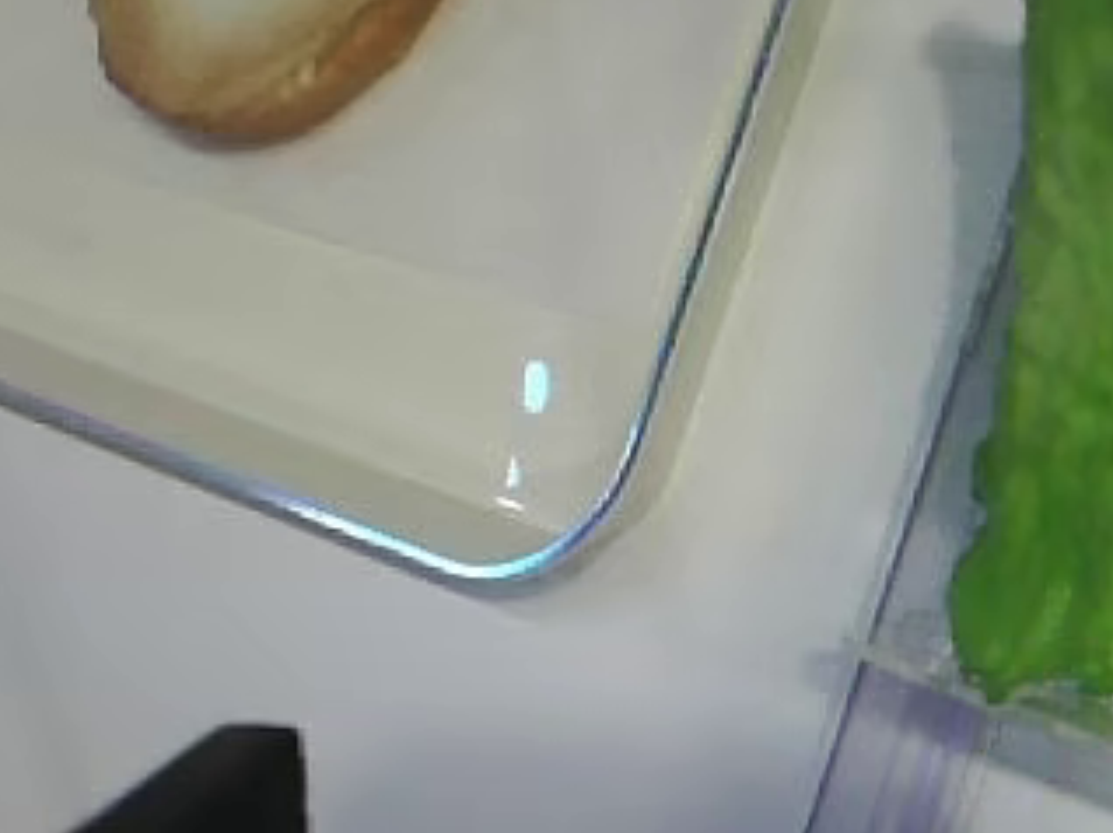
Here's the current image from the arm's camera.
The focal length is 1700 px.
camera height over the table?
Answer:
The camera is at 261 millimeters.
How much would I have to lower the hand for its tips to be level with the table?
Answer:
The tips are 149 millimeters up.
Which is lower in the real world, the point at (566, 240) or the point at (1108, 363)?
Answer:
The point at (566, 240) is lower.
